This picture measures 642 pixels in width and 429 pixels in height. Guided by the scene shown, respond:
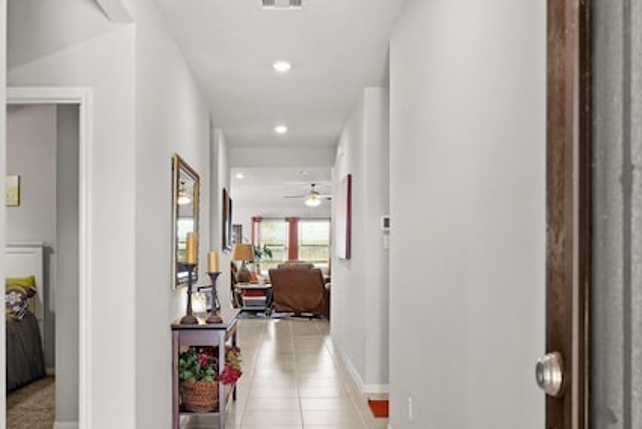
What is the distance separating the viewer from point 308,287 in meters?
10.6

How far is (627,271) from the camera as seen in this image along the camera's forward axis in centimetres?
88

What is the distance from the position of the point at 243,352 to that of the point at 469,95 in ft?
17.6

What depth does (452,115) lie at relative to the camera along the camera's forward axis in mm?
2623

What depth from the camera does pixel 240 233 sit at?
17.6 meters

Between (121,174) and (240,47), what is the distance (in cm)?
181

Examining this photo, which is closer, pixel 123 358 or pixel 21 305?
pixel 123 358

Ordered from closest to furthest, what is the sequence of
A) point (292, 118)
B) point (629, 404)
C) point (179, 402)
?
point (629, 404) < point (179, 402) < point (292, 118)

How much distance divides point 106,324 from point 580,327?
2441 mm

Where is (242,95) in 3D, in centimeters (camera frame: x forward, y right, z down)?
(579, -74, -111)

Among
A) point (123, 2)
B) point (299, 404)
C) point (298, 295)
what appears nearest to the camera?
point (123, 2)

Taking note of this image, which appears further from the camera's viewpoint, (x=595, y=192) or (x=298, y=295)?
(x=298, y=295)

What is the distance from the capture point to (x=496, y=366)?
80.0 inches

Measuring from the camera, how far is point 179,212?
163 inches

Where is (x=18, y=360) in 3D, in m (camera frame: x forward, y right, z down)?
(4.78, -2.45, 1.18)

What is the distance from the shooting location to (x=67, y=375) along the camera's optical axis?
3.89 meters

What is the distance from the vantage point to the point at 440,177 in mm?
2789

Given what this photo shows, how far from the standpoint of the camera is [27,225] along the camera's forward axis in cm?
557

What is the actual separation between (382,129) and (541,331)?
12.6ft

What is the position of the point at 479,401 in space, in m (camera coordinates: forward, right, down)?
(2.18, 0.56, 0.66)

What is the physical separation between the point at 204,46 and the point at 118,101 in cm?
155

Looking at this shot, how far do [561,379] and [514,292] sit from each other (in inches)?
39.1
